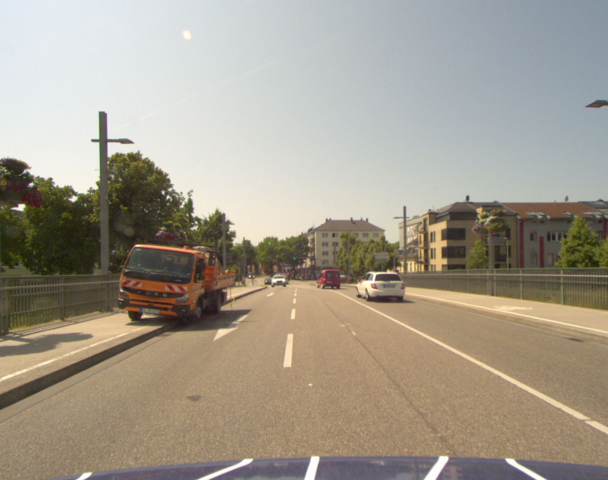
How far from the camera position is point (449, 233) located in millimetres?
55666

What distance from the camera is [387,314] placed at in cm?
1360

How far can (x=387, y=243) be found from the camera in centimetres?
5310

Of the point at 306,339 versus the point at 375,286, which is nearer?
the point at 306,339

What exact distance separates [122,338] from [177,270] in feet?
10.6

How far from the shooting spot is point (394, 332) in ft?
31.1

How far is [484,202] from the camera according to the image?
2432 inches

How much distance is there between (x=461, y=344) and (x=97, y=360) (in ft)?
23.4

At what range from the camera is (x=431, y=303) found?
17018mm

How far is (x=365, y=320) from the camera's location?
11.8m

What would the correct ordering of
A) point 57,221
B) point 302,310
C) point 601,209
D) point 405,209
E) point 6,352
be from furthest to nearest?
point 601,209 > point 57,221 > point 405,209 > point 302,310 > point 6,352

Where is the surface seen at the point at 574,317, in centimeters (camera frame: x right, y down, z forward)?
(802, 231, 1085)

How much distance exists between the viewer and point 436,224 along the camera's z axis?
5993 centimetres

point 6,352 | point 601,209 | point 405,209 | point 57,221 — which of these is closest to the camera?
point 6,352

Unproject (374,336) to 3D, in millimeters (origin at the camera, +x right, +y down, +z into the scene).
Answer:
(1710, 2331, 8963)

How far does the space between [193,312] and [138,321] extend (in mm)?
1820

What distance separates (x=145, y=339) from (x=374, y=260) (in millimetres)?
45246

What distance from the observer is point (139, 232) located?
43803 mm

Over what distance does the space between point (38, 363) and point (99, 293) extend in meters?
6.96

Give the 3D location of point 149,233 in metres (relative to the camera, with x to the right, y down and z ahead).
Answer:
(-16.45, -0.62, 41.52)

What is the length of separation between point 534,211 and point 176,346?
204ft

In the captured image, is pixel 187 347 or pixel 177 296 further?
pixel 177 296

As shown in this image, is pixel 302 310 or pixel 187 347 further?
pixel 302 310
